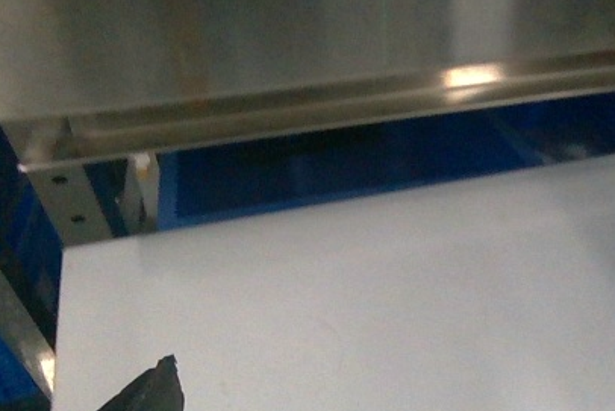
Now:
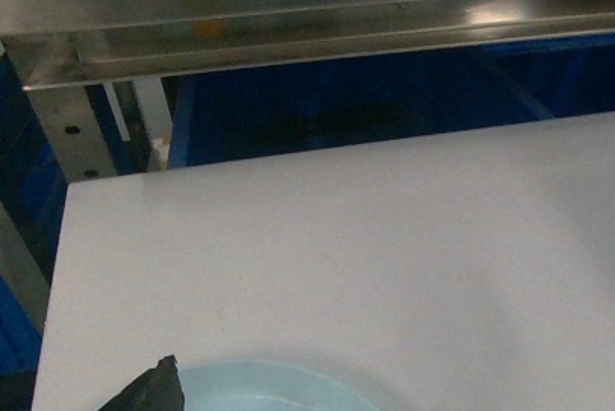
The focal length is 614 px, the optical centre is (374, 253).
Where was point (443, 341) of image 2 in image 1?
[438, 407]
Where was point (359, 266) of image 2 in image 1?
[354, 328]
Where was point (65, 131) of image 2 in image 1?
[51, 183]
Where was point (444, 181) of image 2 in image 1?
[432, 233]
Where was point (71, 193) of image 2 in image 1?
[64, 256]
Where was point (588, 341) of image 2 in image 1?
[575, 401]
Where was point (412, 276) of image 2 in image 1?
[406, 338]
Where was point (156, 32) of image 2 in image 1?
[147, 107]
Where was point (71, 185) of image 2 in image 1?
[63, 247]
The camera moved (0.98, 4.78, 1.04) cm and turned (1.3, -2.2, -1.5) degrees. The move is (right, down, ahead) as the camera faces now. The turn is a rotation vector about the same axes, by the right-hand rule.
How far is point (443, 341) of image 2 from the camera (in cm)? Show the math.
Same point in image 1: (438, 407)
Lens distortion: small
Without the rotation = (438, 407) rotated by (-1.3, 2.2, 1.5) degrees = (458, 425)
Disparity in y = 425 − 341 = 84 px
Pixels from centre = 425 − 253 = 172 px
Depth = (focal length × move down − pixels from centre × move ahead) ÷ disparity = (614 × 4.78 − 172 × 1.04) ÷ 84 = (2934.92 − 178.88) ÷ 84 = 2756.04 ÷ 84 = 32.8 cm
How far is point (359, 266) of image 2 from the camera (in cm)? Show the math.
Same point in image 1: (354, 328)
Lens distortion: small
Without the rotation = (354, 328) rotated by (-1.3, 2.2, 1.5) degrees = (375, 342)
Disparity in y = 342 − 266 = 76 px
Pixels from centre = 342 − 253 = 89 px
Depth = (focal length × move down − pixels from centre × move ahead) ÷ disparity = (614 × 4.78 − 89 × 1.04) ÷ 76 = (2934.92 − 92.56) ÷ 76 = 2842.36 ÷ 76 = 37.4 cm
